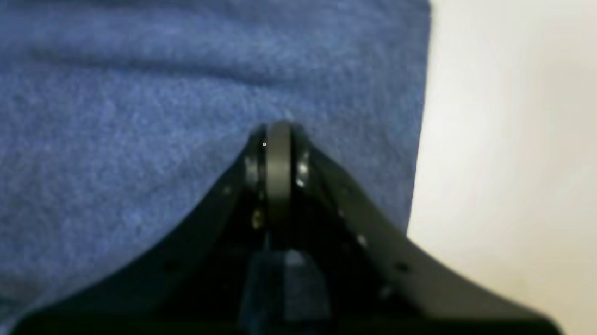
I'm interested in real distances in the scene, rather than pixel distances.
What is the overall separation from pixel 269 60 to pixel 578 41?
0.132 metres

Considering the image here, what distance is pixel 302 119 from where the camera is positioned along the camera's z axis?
0.389 ft

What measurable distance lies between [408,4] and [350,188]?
0.091 meters

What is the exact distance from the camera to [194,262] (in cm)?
5.9

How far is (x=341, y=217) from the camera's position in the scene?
0.241ft

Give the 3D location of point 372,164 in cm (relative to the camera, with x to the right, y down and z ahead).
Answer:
(3.0, -0.1, 12.1)

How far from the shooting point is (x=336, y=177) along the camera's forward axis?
88 mm

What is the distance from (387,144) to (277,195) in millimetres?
55

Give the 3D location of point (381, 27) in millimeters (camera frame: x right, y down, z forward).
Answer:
(35, -59, 124)

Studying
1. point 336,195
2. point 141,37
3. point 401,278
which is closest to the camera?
point 401,278

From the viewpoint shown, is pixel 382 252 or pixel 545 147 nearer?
pixel 382 252

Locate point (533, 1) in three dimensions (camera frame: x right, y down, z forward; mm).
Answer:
(100, -70, 122)

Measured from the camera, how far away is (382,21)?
0.125 meters

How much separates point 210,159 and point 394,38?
9.1 cm

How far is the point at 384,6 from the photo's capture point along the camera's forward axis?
0.125 metres

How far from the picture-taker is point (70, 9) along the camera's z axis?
11.1cm

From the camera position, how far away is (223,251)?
0.224 ft

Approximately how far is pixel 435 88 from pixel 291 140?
68 millimetres

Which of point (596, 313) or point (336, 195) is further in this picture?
point (596, 313)

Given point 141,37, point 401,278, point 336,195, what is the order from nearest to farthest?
point 401,278 < point 336,195 < point 141,37

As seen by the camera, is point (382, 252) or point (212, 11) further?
point (212, 11)

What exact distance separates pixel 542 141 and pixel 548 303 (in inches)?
2.70

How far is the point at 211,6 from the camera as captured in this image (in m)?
0.119
